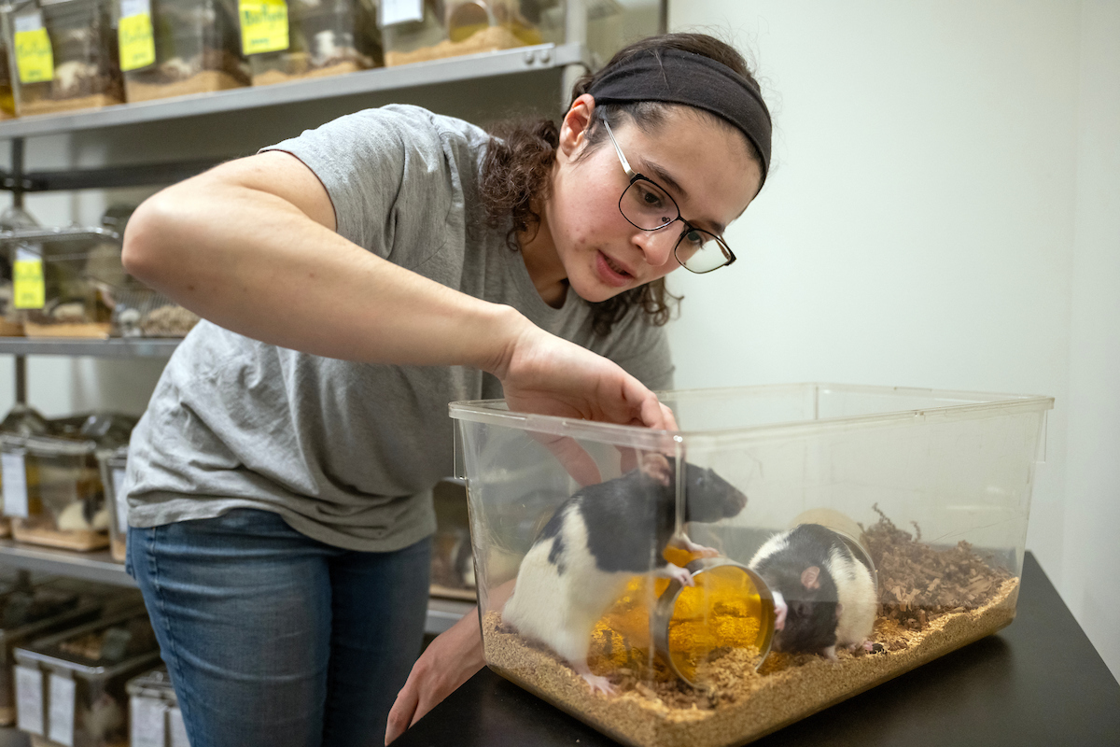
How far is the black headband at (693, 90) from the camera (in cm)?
82.8
